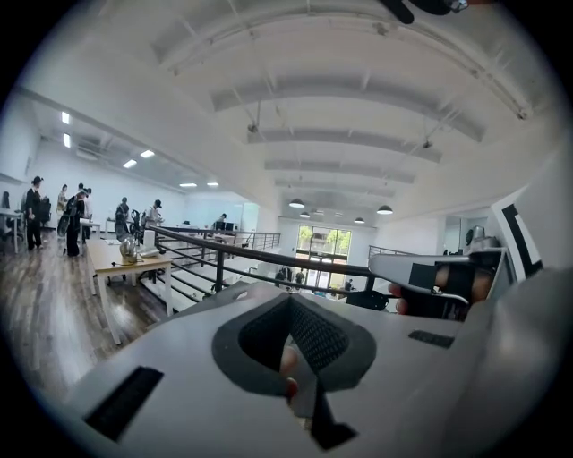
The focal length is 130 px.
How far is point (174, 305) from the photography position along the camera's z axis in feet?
4.189

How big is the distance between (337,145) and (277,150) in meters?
1.815

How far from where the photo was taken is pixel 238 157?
330.0 cm

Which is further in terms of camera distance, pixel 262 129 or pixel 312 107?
pixel 262 129

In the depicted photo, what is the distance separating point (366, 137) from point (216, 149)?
357.3cm

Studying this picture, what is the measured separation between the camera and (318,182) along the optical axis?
540.7 centimetres

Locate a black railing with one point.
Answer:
[224, 255]

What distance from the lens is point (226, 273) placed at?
11.175ft

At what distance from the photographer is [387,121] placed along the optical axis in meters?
2.035

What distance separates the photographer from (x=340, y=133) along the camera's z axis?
287.1 cm

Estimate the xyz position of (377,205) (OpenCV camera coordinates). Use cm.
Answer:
(430.4, -108.3, 580.0)

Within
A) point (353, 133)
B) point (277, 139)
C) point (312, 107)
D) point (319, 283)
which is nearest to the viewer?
point (312, 107)

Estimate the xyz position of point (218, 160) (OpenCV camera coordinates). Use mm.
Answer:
(-1551, -1489, 2619)

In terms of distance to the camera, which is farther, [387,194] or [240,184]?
[387,194]

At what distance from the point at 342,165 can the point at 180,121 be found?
15.004ft

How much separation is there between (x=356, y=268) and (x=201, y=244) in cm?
148.3

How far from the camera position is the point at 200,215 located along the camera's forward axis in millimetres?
5213

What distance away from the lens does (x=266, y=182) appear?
17.040 feet
